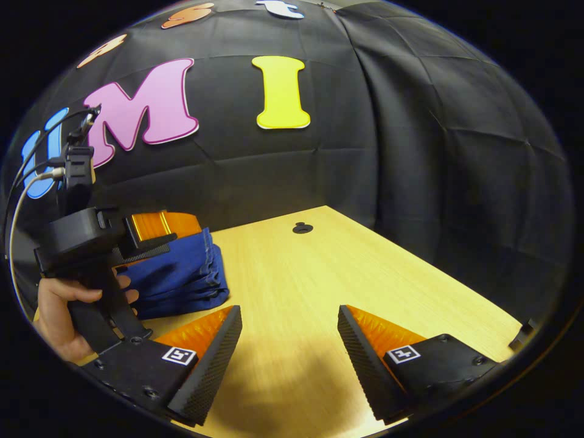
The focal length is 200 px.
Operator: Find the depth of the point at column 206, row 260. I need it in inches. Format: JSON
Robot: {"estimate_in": 12.8}
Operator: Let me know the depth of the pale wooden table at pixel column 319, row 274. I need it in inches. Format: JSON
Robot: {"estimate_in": 12.9}
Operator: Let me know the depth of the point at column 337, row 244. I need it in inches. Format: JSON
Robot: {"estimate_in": 16.4}
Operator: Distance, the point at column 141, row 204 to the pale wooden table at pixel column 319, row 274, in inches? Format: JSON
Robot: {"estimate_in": 19.5}
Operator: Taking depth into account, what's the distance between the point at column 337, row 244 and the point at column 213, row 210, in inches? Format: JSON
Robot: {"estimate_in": 13.8}
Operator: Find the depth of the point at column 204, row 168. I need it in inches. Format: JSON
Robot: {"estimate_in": 17.8}
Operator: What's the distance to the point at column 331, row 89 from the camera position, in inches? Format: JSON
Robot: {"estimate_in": 19.1}
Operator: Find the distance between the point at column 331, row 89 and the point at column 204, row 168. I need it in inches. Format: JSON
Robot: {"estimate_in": 19.0}
